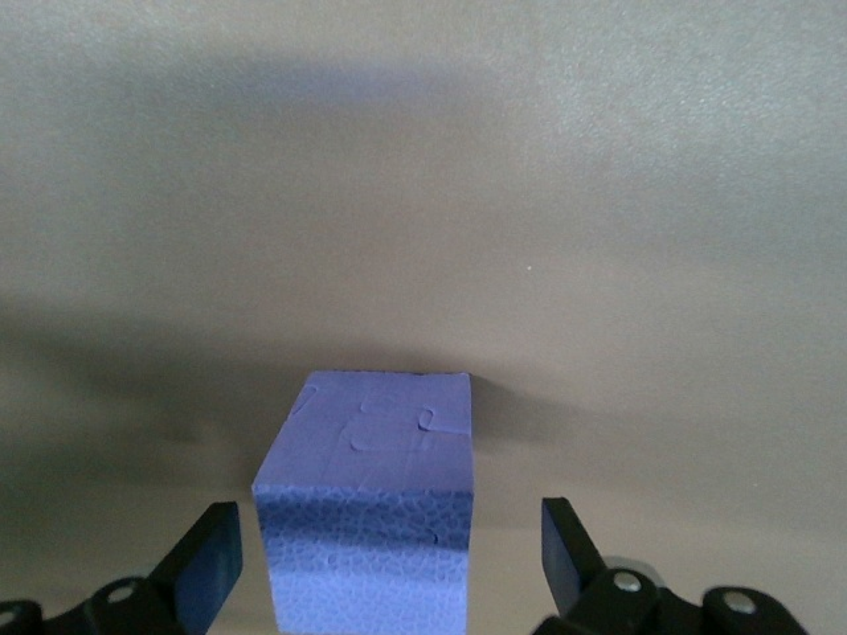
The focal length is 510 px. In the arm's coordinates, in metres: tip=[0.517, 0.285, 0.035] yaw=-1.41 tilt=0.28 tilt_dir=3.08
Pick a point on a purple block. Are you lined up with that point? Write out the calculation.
Purple block: at (363, 488)
Spot straight below the gripper: (393, 505)
Error right in the image ≈ -0.004 m
Error up in the image ≈ 0.027 m
Image right, in the arm's axes = (cos(yaw), sin(yaw)) = (cos(-1.41), sin(-1.41)) = (0.160, -0.987)
Image up, in the arm's axes = (-sin(yaw), cos(yaw)) = (0.987, 0.160)
Move = error right * image right + error up * image up = -0.004 * (0.160, -0.987) + 0.027 * (0.987, 0.160) = (0.026, 0.008) m
Target = tip + move = (0.517, 0.285) + (0.026, 0.008) = (0.543, 0.293) m
Distance to move = sqrt(0.026^2 + 0.008^2) = 0.027 m
Lined up (within 0.02 m)? 0.027 >= 0.02, so no
